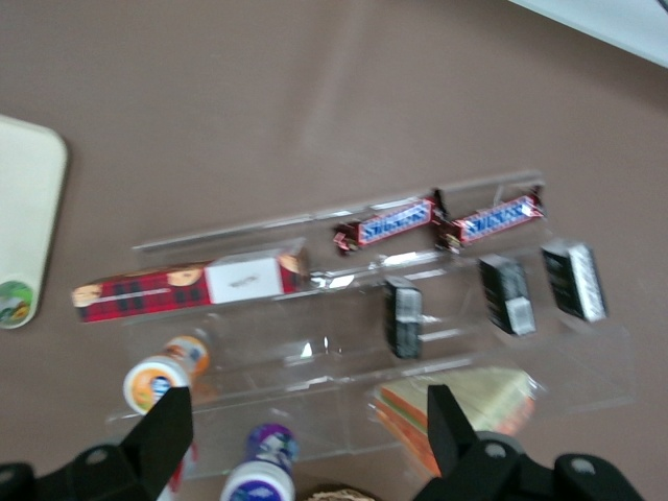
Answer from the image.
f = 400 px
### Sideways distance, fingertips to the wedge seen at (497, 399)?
Right by 14.4 cm.

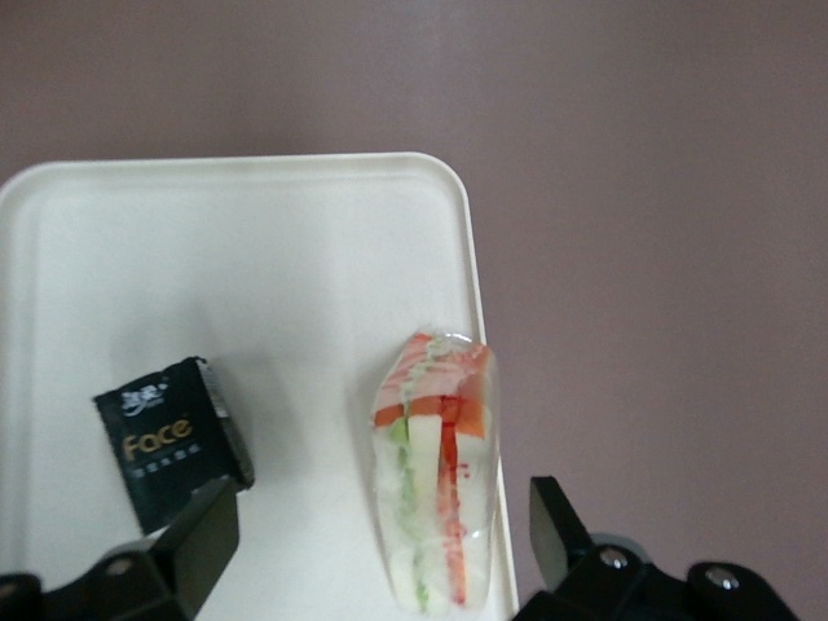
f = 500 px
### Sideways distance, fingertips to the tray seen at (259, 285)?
Left by 8.5 cm.

